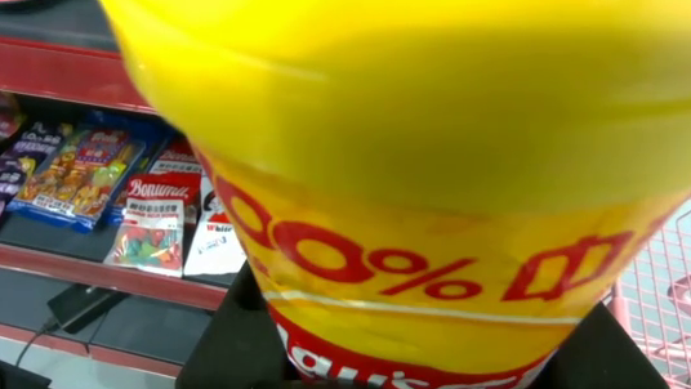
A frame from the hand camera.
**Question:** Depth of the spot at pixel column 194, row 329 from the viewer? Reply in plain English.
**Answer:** Estimated at 100.9 cm.

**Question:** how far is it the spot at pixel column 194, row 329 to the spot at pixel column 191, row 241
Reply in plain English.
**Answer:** They're about 42.3 cm apart.

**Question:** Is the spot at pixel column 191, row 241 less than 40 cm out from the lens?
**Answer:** No

